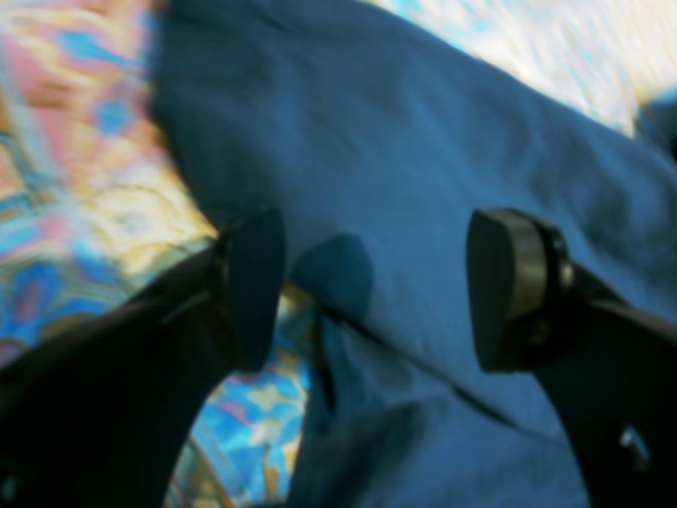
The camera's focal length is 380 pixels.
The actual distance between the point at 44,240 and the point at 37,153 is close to 36 mm.
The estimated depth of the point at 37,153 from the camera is 175 mm.
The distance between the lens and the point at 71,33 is 180 mm.
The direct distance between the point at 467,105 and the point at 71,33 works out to 191 mm.
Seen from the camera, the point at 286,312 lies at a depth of 196 mm.
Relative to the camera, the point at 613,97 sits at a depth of 257 mm.
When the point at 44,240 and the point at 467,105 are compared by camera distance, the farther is the point at 467,105.
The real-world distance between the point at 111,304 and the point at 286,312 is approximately 74 mm.
